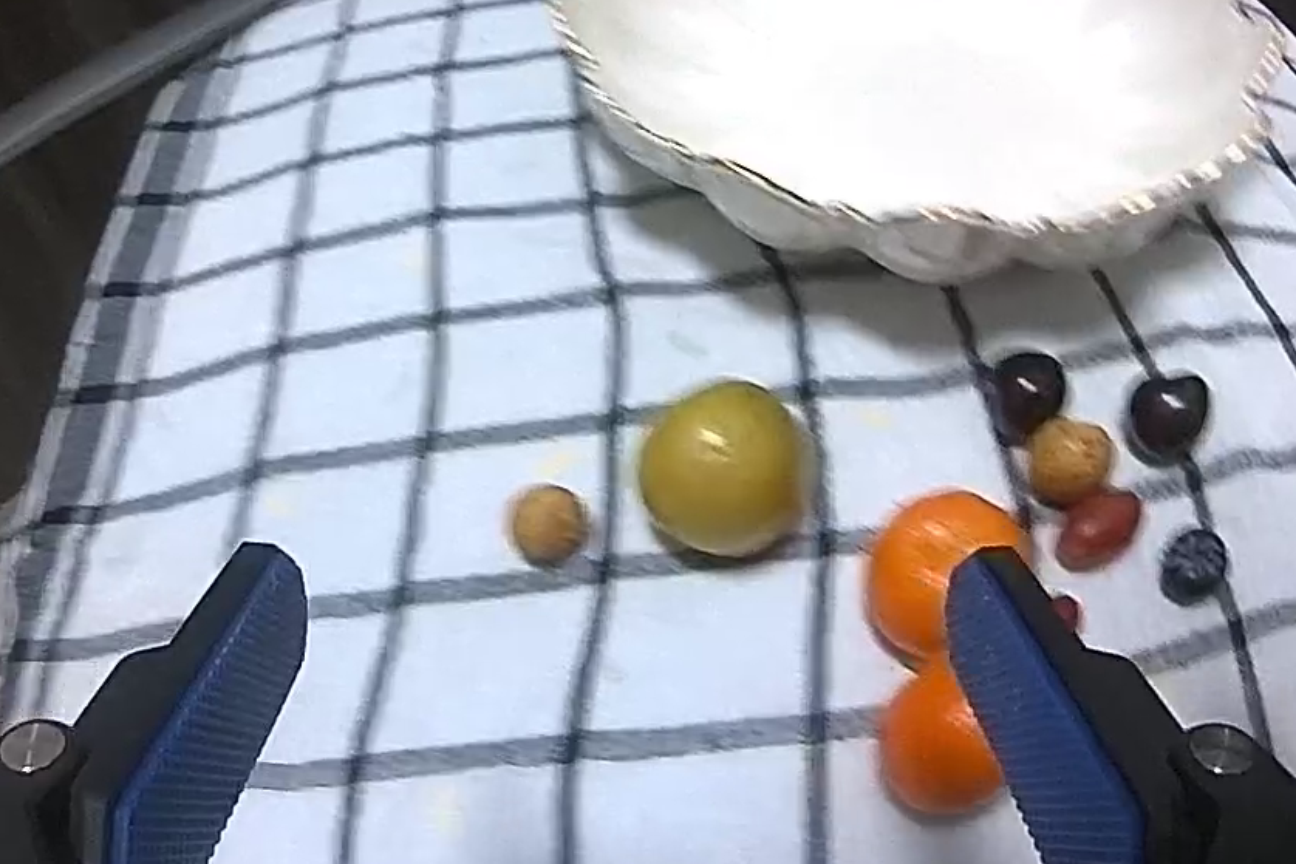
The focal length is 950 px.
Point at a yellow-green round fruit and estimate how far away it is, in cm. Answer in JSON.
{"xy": [724, 462], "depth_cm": 24.1}
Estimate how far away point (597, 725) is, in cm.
23.4
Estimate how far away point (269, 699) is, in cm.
9.4
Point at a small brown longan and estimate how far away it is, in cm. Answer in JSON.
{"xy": [552, 524], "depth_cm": 26.2}
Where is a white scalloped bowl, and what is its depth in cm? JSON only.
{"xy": [939, 64], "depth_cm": 39.7}
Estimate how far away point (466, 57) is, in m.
0.446
